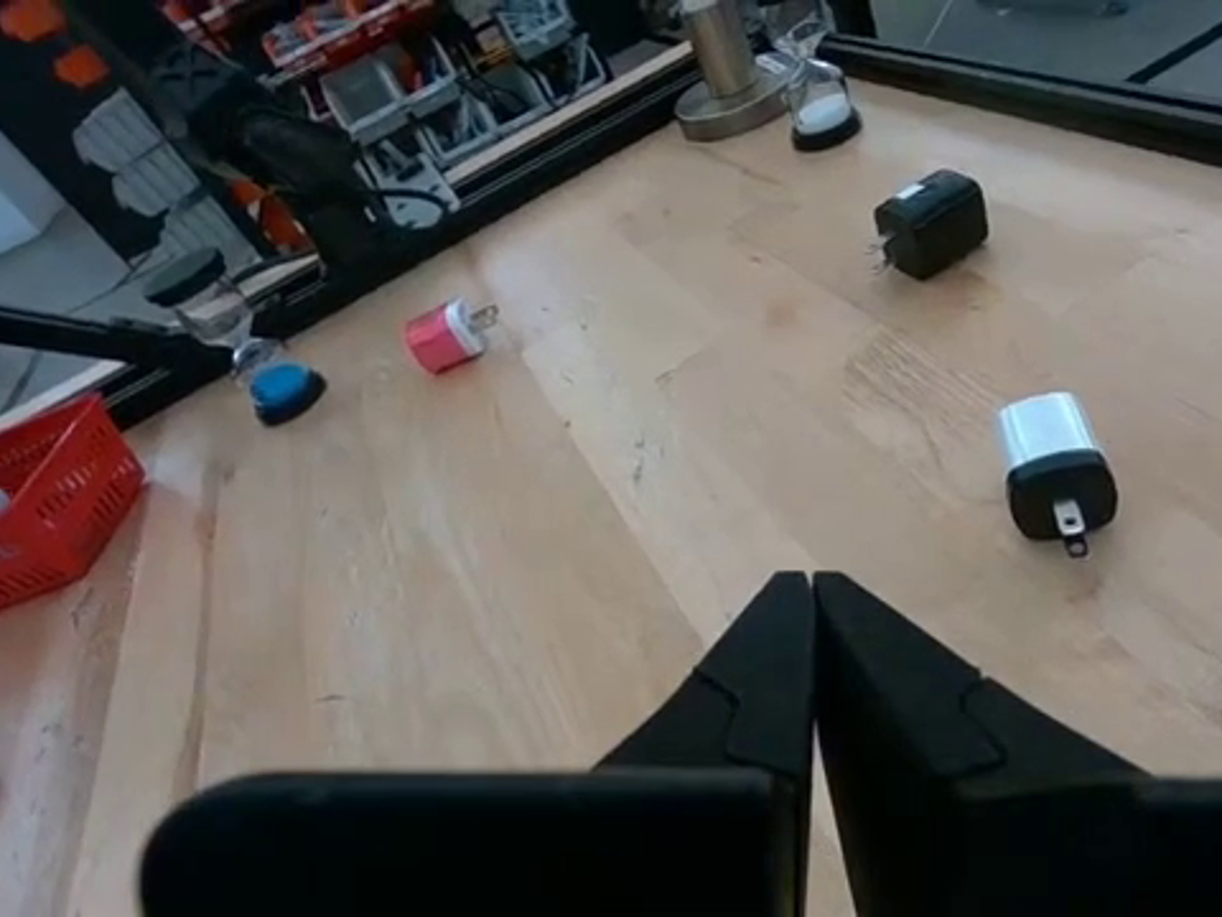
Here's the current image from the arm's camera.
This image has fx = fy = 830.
In the image, does the black cap at pixel (194,271) appear up or down from the near-corner red basket at pixel (57,459)? Answer: up
Seen from the wrist camera, is moving the near-corner red basket at pixel (57,459) toward the small white power adapter a move to the right or to the left? Answer: right
Move the black cap at pixel (194,271), not the camera: which way, horizontally, gets it centred in the image? Answer: right
